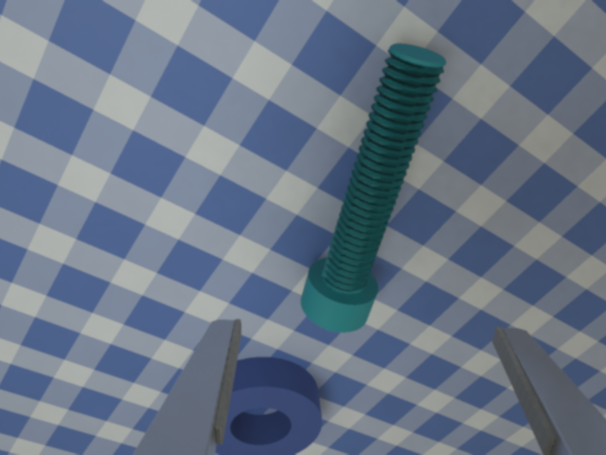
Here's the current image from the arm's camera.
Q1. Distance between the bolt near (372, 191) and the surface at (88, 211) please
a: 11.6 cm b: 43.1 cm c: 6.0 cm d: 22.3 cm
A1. a

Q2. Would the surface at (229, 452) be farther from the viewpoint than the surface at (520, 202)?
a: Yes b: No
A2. a

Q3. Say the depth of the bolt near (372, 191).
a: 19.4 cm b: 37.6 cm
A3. a

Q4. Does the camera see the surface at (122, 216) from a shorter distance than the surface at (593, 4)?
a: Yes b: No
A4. b

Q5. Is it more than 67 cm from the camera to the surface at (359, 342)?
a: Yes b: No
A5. b

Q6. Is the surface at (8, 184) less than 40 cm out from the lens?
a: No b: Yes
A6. b

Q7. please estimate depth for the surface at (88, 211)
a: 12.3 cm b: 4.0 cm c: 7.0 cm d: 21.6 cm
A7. d

